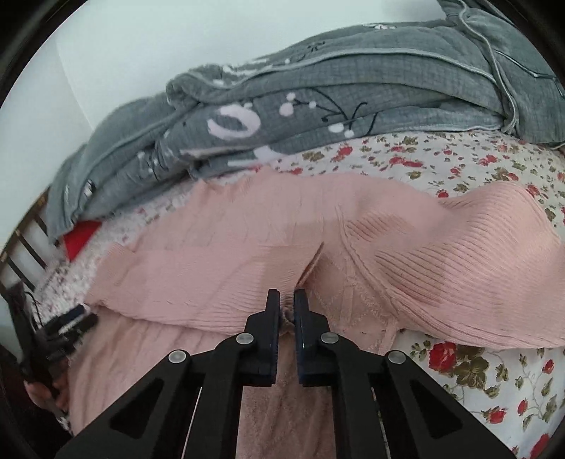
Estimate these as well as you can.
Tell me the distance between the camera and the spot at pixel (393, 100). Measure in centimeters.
23.5
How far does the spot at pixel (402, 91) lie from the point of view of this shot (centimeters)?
22.0
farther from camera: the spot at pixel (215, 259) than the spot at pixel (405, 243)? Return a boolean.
true
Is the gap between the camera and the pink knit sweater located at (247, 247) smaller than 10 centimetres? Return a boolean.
false
